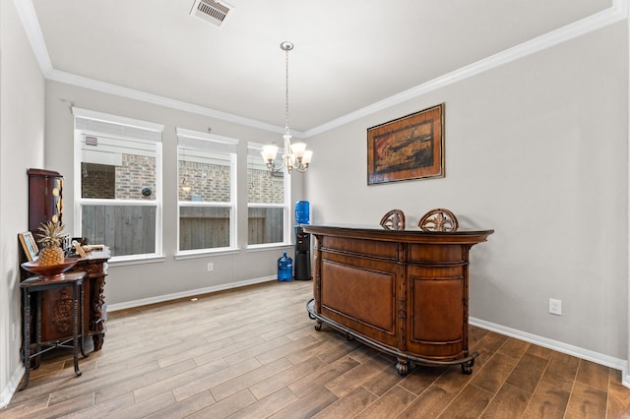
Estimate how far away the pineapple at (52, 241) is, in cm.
208.4
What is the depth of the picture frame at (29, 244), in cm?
221.7
